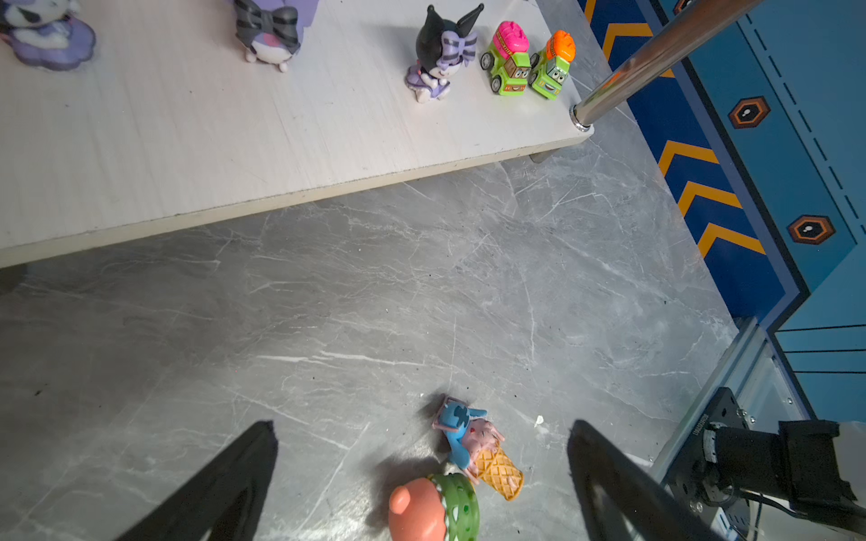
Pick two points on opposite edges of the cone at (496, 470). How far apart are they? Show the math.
Real size ≈ 3.9 cm
Opposite edges: (481, 452), (517, 495)
Apparent size = sqrt((517 - 481)^2 + (495 - 452)^2) = 56 px
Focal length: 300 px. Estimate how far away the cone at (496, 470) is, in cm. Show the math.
Depth = focal length * real size / apparent size = 300 * 3.9 / 56 = 20.9 cm
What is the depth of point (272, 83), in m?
0.188
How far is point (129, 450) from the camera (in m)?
0.167
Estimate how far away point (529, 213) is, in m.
0.358
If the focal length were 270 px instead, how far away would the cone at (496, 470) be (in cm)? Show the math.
Depth = focal length * real size / apparent size = 270 * 3.9 / 56 = 18.8 cm
